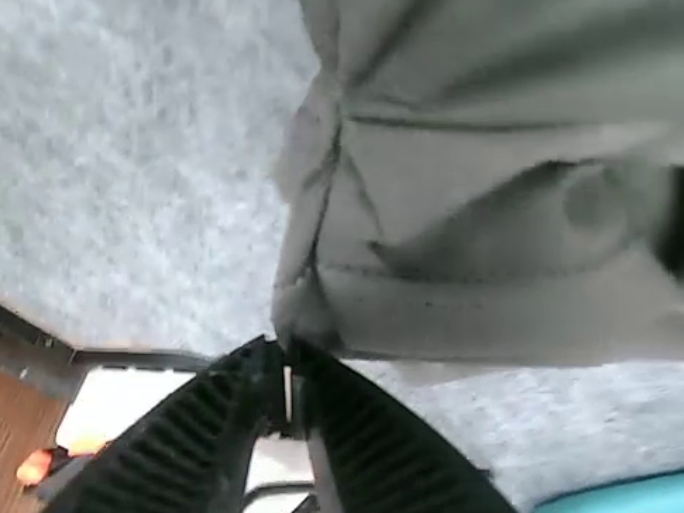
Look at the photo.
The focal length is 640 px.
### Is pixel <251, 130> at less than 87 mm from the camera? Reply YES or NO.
NO

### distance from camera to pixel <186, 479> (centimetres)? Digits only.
9.2

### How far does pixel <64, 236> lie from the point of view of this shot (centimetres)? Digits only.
17.6

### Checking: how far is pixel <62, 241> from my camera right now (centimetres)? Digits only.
17.9

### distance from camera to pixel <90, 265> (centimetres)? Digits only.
18.6

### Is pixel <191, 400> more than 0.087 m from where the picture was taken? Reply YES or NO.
YES

